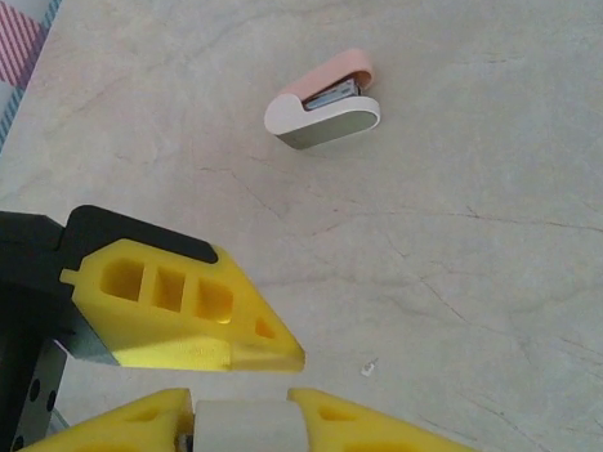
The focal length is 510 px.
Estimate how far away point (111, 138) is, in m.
0.456
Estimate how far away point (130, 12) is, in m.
0.488
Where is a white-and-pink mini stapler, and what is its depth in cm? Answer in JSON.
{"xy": [325, 112], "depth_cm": 28.0}
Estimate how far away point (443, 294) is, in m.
0.243
